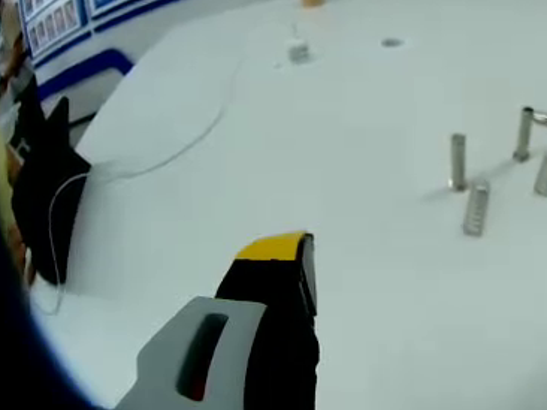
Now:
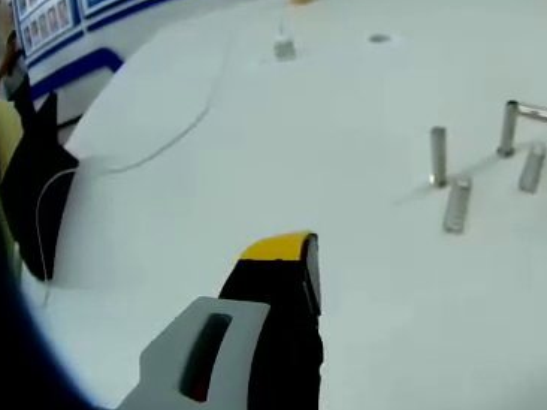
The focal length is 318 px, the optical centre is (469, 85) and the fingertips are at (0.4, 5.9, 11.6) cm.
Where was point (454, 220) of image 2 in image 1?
[473, 223]
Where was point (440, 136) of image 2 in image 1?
[459, 143]
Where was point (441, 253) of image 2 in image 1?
[458, 255]
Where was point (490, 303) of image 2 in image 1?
[507, 302]
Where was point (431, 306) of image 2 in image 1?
[449, 305]
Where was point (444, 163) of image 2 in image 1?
[463, 168]
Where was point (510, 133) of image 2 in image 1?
[525, 139]
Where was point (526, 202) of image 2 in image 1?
[541, 205]
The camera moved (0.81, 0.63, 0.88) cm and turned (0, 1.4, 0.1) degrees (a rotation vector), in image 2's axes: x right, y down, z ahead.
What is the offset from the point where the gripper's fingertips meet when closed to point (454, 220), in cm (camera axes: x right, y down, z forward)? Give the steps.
Match in image 1: (473, 223)
Lens distortion: too large to triangulate
Estimated depth: about 23.4 cm
Right of the camera: about -1.1 cm
Down from the camera: about 10.6 cm
Offset = (right, down, depth) - fingertips = (-1.1, 10.6, 23.4) - (0.4, 5.9, 11.6) = (-1.5, 4.7, 11.8) cm
If I closed now, would that point be between the fingertips? no
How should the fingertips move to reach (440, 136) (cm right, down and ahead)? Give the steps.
Match in image 1: (459, 143)
Lens distortion: too large to triangulate
Estimated depth: about 24.2 cm
Right of the camera = (x - centre x) * depth / focal length = (440 - 469) * 24.2 / 318 = -2.2 cm
Down from the camera = (y - centre y) * depth / focal length = (136 - 85) * 24.2 / 318 = 3.9 cm
Offset = (right, down, depth) - fingertips = (-2.2, 3.9, 24.2) - (0.4, 5.9, 11.6) = (-2.6, -2.0, 12.6) cm
If I closed now, would that point be between the fingertips? no
